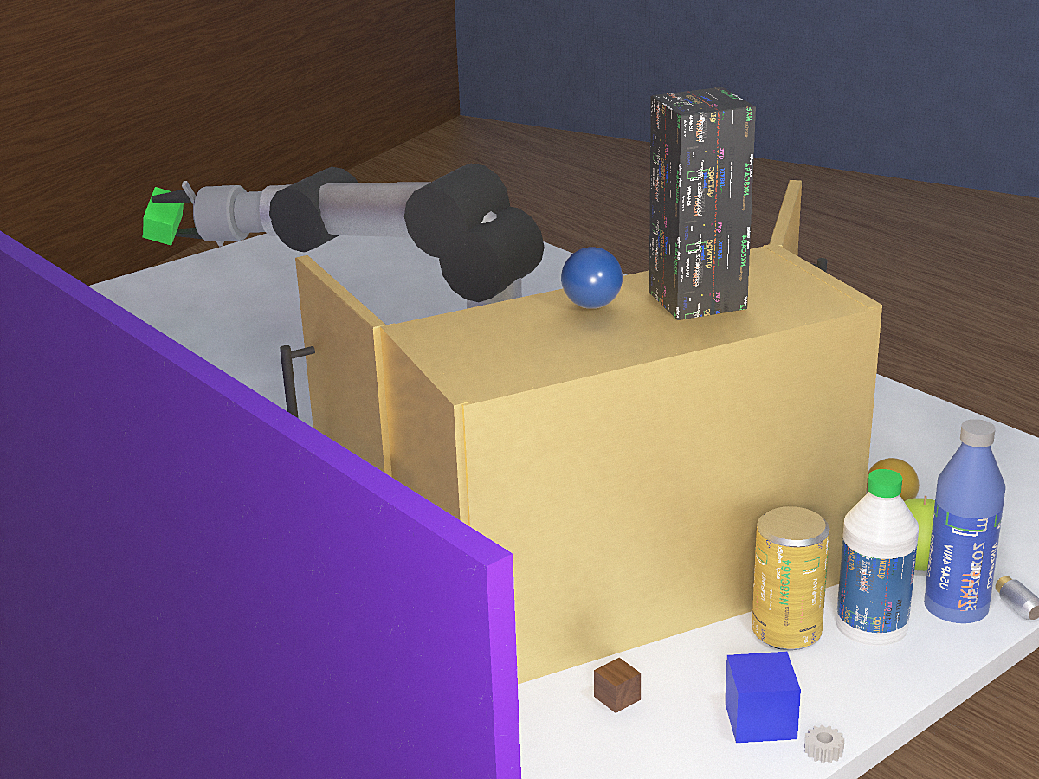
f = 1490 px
Prompt: How much distance separates the camera from the ball at column 591, row 278?
(A) 1.35 m
(B) 2.41 m
Response: (A)

Prompt: Distance of the bottle at column 877, row 564 from the lens?
(A) 0.72 m
(B) 1.36 m
(C) 0.38 m
(D) 2.57 m
Response: (B)

Prompt: How far into the scene is the block at column 762, row 697, counting from the camera?
(A) 0.75 m
(B) 2.12 m
(C) 1.26 m
Response: (C)

Prompt: Between the block at column 762, row 697 and the bottle at column 877, row 564, what's the distance?
(A) 0.26 m
(B) 0.18 m
Response: (B)

Prompt: Could you figure out which of the spot at column 35, row 2 and the spot at column 920, row 491 is farther away?
(A) the spot at column 920, row 491
(B) the spot at column 35, row 2
Response: (B)

Prompt: The spot at column 650, row 357 — depth?
(A) 1.29 m
(B) 0.83 m
(C) 0.54 m
Response: (A)

Prompt: Depth difference? the spot at column 917, row 492 vs. the spot at column 505, row 735.
(A) 0.45 m
(B) 0.66 m
(C) 0.97 m
(D) 1.43 m
Response: (B)

Prompt: Distance of the ball at column 591, row 278 relative to the spot at column 835, row 484?
(A) 0.32 m
(B) 0.17 m
(C) 0.58 m
(D) 1.05 m
Response: (A)

